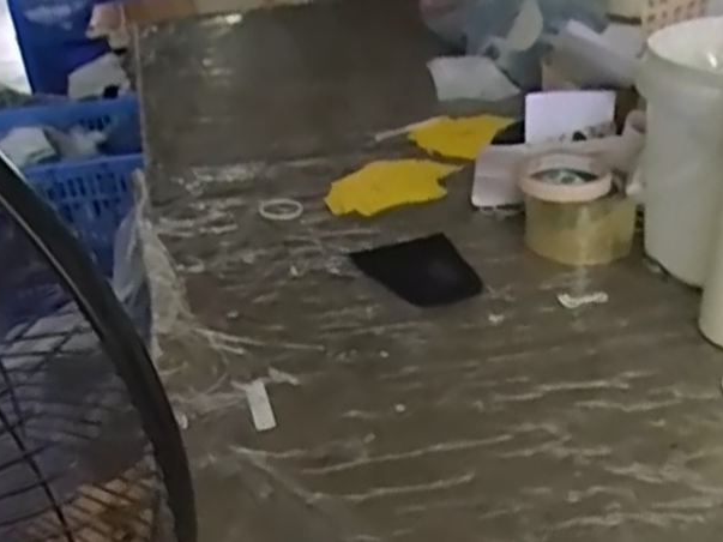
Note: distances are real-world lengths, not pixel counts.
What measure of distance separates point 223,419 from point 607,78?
1.975 ft

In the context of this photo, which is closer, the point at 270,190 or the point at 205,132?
the point at 270,190

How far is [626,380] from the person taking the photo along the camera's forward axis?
0.649 m

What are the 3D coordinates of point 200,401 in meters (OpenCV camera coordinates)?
(-0.122, 0.099, 0.656)

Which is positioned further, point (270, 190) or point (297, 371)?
point (270, 190)

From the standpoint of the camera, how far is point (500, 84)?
1.284m

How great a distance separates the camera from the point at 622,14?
3.720 feet

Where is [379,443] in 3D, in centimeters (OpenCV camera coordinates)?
(1.3, 12.1, 60.7)

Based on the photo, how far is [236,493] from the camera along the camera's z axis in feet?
1.881

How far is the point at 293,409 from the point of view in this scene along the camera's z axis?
0.645 m

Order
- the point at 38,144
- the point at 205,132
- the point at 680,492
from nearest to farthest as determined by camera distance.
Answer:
the point at 680,492, the point at 205,132, the point at 38,144

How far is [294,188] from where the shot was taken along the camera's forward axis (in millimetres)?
1035

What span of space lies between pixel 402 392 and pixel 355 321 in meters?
0.105

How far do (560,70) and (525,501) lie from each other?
1.981 feet

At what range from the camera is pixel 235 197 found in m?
1.011

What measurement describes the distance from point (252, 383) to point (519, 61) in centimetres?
77.2

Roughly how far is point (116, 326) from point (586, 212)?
61.0cm

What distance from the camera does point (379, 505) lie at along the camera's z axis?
54.8cm

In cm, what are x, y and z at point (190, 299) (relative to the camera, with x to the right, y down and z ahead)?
(-15.6, 2.6, 78.6)

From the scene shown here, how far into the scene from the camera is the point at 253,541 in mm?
534

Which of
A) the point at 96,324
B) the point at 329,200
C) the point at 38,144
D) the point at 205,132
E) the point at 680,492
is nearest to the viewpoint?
the point at 96,324

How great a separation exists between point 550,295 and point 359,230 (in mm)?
225

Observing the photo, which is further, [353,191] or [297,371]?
[353,191]
